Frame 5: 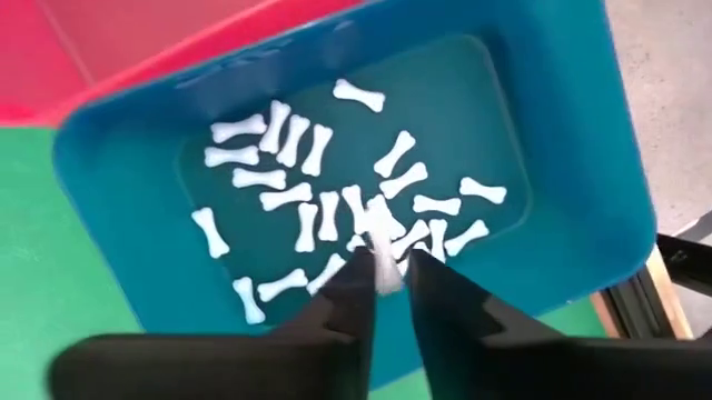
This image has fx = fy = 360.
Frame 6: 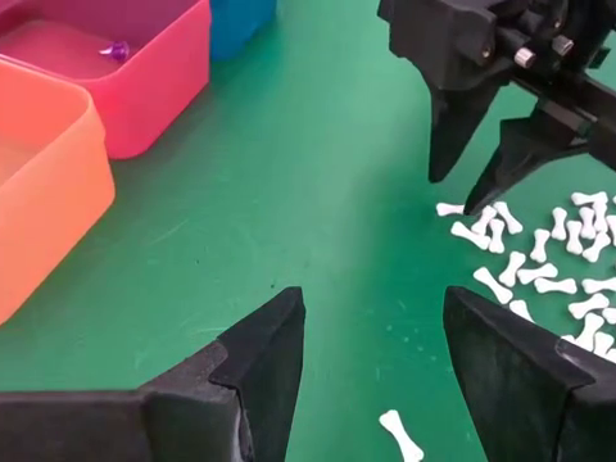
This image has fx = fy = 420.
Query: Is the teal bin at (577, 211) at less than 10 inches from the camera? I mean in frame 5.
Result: yes
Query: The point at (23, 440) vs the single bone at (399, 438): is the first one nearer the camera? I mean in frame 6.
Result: yes
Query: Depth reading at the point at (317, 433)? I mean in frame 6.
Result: 7.6 inches
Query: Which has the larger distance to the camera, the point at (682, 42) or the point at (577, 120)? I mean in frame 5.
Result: the point at (682, 42)
